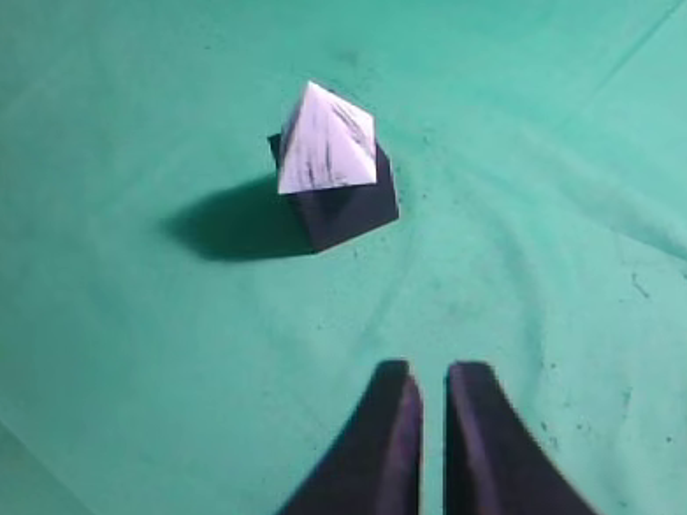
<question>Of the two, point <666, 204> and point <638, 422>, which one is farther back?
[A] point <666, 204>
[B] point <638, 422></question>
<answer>A</answer>
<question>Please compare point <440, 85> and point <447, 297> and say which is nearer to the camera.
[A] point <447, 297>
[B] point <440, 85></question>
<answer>A</answer>
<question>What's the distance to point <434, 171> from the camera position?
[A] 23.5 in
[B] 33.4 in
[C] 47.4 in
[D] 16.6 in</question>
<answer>A</answer>
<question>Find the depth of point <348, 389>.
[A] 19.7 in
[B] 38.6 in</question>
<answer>A</answer>
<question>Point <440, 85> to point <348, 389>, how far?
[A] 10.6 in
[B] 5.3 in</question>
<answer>A</answer>
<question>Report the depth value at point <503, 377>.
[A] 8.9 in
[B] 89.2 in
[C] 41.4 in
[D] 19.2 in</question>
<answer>D</answer>
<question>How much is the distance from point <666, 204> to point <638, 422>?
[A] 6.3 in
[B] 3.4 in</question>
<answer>A</answer>
